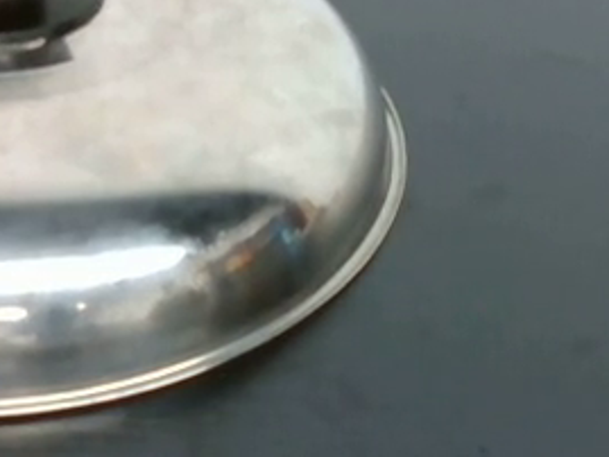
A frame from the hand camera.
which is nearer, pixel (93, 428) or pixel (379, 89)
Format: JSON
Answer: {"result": "pixel (93, 428)"}
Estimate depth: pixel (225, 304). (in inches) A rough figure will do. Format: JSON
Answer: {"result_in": 11}
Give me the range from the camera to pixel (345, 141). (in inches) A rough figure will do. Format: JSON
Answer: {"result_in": 13}
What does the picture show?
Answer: A close-up of part of a shiny, rounded metal lid with a dark knob, lying on a plain dark grey surface.
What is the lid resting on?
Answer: A dark grey surface
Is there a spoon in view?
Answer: No
